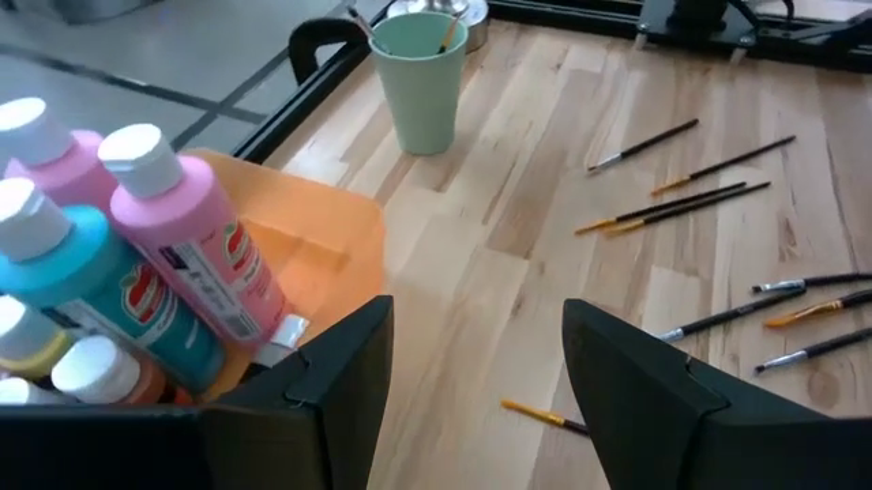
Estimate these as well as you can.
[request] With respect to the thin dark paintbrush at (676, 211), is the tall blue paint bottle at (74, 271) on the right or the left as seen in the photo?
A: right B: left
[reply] B
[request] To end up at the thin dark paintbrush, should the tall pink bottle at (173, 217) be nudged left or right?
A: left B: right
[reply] B
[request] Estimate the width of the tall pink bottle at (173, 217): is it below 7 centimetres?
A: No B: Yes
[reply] B
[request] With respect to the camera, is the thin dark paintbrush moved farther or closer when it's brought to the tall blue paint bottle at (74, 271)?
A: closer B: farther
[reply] A
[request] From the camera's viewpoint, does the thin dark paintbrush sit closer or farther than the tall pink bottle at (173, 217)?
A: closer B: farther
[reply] B
